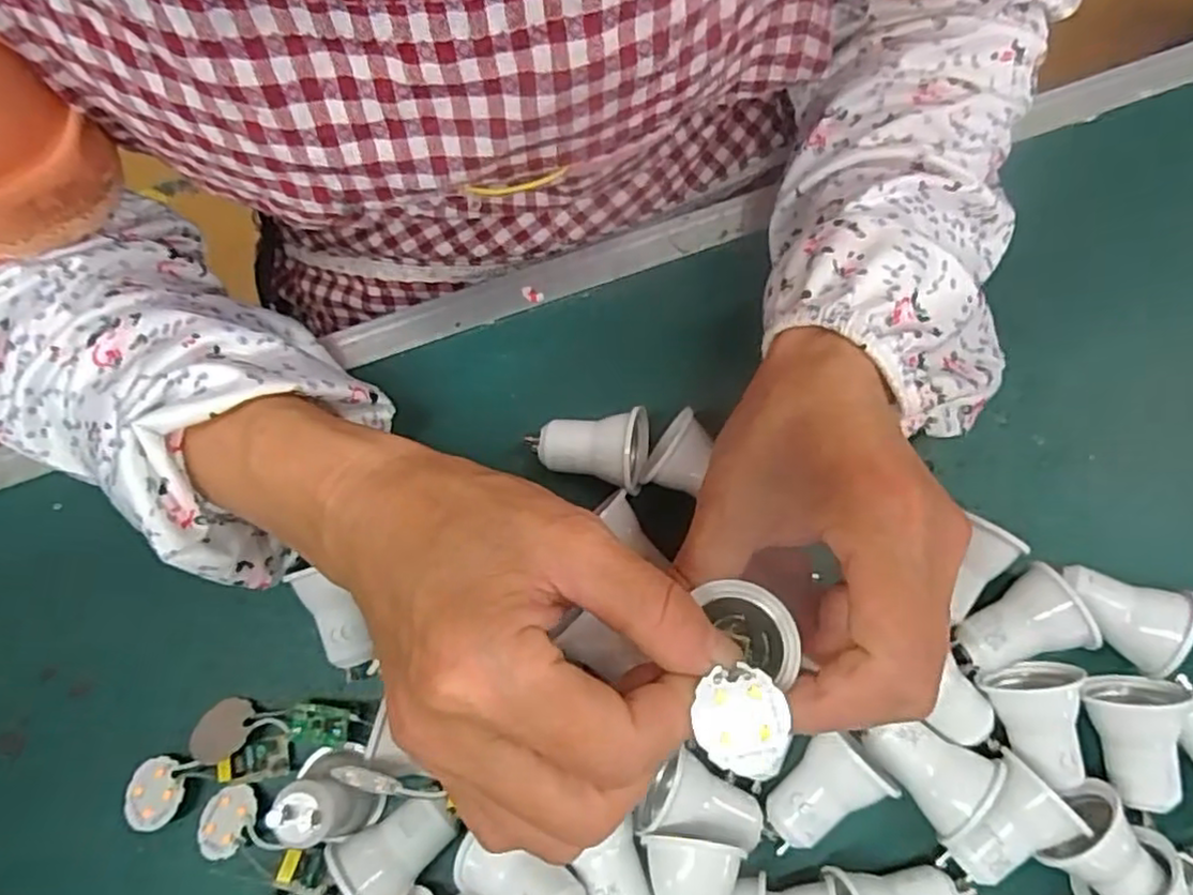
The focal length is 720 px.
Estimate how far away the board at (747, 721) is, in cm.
17.0
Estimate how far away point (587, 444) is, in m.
0.27
